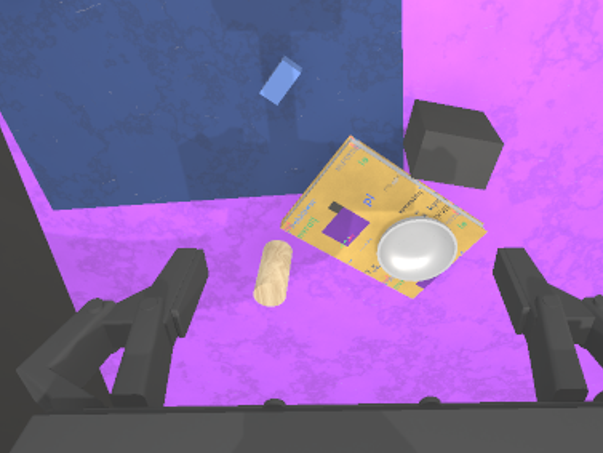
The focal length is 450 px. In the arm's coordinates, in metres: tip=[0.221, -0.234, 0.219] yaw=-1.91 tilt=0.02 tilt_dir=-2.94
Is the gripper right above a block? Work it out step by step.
Block: pixel (280, 80)
Where the gripper would land: (347, 40)
Offset right in the picture ≈ -0.060 m
Offset up in the picture ≈ -0.032 m
Picture right, in the arm's axes = (cos(yaw), sin(yaw)) = (cos(-1.91), sin(-1.91)) = (-0.333, -0.943)
Picture up, in the arm's axes = (-sin(yaw), cos(yaw)) = (0.943, -0.333)
Move = offset right · picture right + offset up · picture up = -0.060 · (-0.333, -0.943) + (-0.032) · (0.943, -0.333) = (-0.010, 0.067) m
Goal = tip + move = (0.221, -0.234) + (-0.010, 0.067) = (0.211, -0.167) m
Length of the move = √((-0.010)² + 0.067²) = 0.068 m
Lined up (within 0.02 m)? 0.068 ≥ 0.02, so no
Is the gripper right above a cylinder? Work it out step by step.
Cylinder: pixel (274, 274)
Where the gripper would land: (347, 40)
Offset right in the picture ≈ -0.078 m
Offset up in the picture ≈ -0.225 m
Picture right, in the arm's axes = (cos(yaw), sin(yaw)) = (cos(-1.91), sin(-1.91)) = (-0.333, -0.943)
Picture up, in the arm's axes = (-sin(yaw), cos(yaw)) = (0.943, -0.333)
Move = offset right · picture right + offset up · picture up = -0.078 · (-0.333, -0.943) + (-0.225) · (0.943, -0.333) = (-0.186, 0.148) m
Goal = tip + move = (0.221, -0.234) + (-0.186, 0.148) = (0.035, -0.086) m
Length of the move = √((-0.186)² + 0.148²) = 0.238 m
Lined up (within 0.02 m)? 0.238 ≥ 0.02, so no
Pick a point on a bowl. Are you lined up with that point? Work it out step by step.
Bowl: pixel (416, 248)
Where the gripper would land: (347, 40)
Offset right in the picture ≈ 0.076 m
Offset up in the picture ≈ -0.221 m
Picture right, in the arm's axes = (cos(yaw), sin(yaw)) = (cos(-1.91), sin(-1.91)) = (-0.333, -0.943)
Picture up, in the arm's axes = (-sin(yaw), cos(yaw)) = (0.943, -0.333)
Move = offset right · picture right + offset up · picture up = 0.076 · (-0.333, -0.943) + (-0.221) · (0.943, -0.333) = (-0.234, 0.002) m
Goal = tip + move = (0.221, -0.234) + (-0.234, 0.002) = (-0.013, -0.232) m
Length of the move = √((-0.234)² + 0.002²) = 0.234 m
Lined up (within 0.02 m)? 0.234 ≥ 0.02, so no
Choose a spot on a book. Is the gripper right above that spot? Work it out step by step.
Book: pixel (370, 207)
Where the gripper would land: (347, 40)
Offset right in the picture ≈ 0.023 m
Offset up in the picture ≈ -0.167 m
Picture right, in the arm's axes = (cos(yaw), sin(yaw)) = (cos(-1.91), sin(-1.91)) = (-0.333, -0.943)
Picture up, in the arm's axes = (-sin(yaw), cos(yaw)) = (0.943, -0.333)
Move = offset right · picture right + offset up · picture up = 0.023 · (-0.333, -0.943) + (-0.167) · (0.943, -0.333) = (-0.165, 0.034) m
Goal = tip + move = (0.221, -0.234) + (-0.165, 0.034) = (0.056, -0.200) m
Length of the move = √((-0.165)² + 0.034²) = 0.168 m
Lined up (within 0.02 m)? 0.168 ≥ 0.02, so no
